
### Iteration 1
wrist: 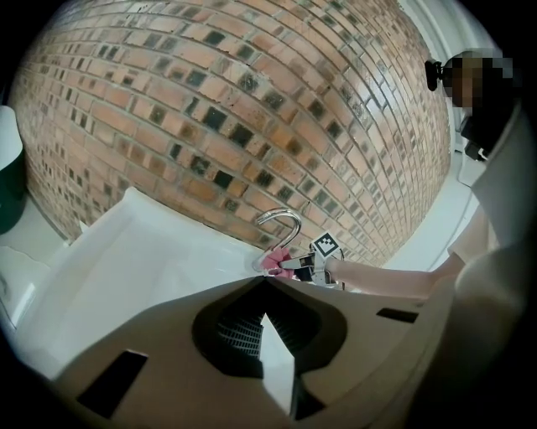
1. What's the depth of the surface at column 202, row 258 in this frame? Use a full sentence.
Measured from the camera, the surface at column 202, row 258 is 34.8cm away.

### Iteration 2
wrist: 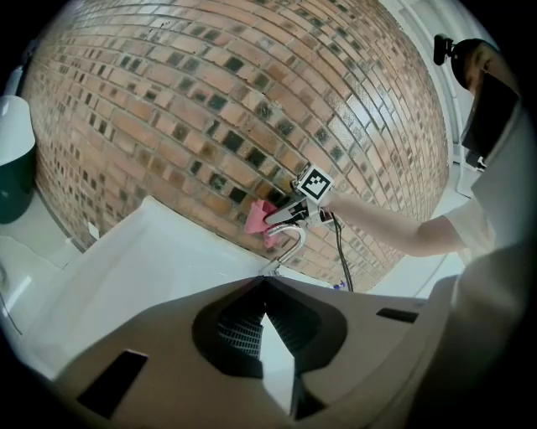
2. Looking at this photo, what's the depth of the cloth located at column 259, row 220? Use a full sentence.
The z-distance from the camera to the cloth located at column 259, row 220 is 34.5cm.
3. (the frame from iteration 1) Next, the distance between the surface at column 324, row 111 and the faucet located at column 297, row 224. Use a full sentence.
Going straight from the surface at column 324, row 111 to the faucet located at column 297, row 224 covers 33.2cm.

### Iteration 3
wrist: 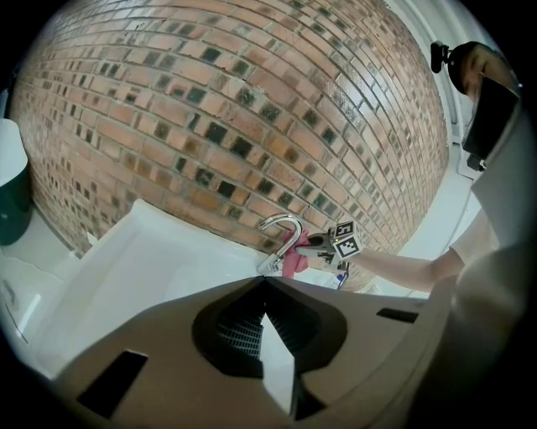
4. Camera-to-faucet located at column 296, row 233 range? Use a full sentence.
Relative to the camera, the faucet located at column 296, row 233 sits at a depth of 38.4cm.
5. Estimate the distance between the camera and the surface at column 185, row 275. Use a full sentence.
The camera is separated from the surface at column 185, row 275 by 29.9cm.
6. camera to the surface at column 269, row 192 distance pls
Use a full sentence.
The surface at column 269, row 192 appears at a camera distance of 38.8cm.
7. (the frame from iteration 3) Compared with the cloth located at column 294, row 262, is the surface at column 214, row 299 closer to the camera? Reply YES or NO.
YES

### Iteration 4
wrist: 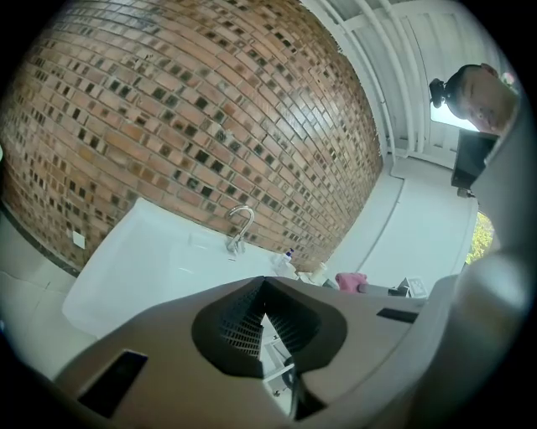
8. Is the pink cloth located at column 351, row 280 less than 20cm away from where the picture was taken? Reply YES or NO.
NO
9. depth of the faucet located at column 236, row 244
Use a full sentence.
From the viewpoint of this photo, the faucet located at column 236, row 244 is 65.1cm away.
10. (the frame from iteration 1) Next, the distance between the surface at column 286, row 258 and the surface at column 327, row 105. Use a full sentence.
Measured point to point, the surface at column 286, row 258 and the surface at column 327, row 105 are 48.2cm apart.
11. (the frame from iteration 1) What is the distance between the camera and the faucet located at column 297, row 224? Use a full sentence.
The distance from the camera to the faucet located at column 297, row 224 is 35.3cm.
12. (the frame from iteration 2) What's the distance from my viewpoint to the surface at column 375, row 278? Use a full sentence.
The depth at the surface at column 375, row 278 is 89.8cm.
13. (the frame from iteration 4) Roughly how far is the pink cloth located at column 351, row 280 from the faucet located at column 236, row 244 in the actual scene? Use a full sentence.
Measured in 3D, the distance from the pink cloth located at column 351, row 280 to the faucet located at column 236, row 244 is 54.2cm.
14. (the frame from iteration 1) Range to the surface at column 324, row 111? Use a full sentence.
The z-distance from the camera to the surface at column 324, row 111 is 27.7cm.
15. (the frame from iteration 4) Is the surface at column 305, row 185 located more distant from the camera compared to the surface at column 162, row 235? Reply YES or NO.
YES
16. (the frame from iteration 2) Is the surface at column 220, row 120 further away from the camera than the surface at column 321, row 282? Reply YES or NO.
NO
